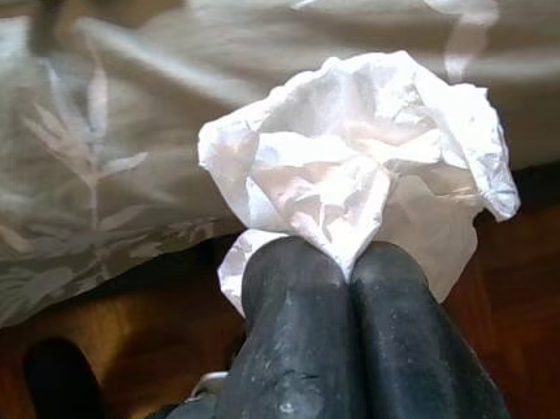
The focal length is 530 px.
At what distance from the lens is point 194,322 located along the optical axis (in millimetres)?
683

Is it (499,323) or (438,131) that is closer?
(438,131)

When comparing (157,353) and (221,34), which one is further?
(157,353)

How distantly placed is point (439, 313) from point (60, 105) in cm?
24.4

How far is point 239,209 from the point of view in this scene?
11.2cm

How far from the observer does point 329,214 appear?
0.312ft

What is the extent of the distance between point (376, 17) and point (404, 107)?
0.527ft

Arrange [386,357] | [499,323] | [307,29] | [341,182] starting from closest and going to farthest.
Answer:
[386,357]
[341,182]
[307,29]
[499,323]

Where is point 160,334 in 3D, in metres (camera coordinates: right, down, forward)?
(-0.153, 0.161, 0.686)

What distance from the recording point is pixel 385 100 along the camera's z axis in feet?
0.356

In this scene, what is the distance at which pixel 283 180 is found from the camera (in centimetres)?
10.2

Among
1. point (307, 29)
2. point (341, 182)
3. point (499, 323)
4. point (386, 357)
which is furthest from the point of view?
point (499, 323)

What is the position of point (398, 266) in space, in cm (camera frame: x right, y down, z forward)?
(1.8, 0.9, 7.9)

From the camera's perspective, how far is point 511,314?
0.656 metres

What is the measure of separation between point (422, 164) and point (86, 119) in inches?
8.20

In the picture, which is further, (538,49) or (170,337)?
(170,337)

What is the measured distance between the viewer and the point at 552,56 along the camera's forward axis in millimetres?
259

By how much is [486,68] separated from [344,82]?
18.0cm

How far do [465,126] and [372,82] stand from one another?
0.069 ft

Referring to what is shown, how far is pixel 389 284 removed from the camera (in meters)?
0.072

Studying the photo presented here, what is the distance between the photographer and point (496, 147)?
10.3 cm

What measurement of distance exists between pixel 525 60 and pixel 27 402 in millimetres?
702

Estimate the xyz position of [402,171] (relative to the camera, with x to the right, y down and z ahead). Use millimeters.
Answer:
(25, -8, 106)
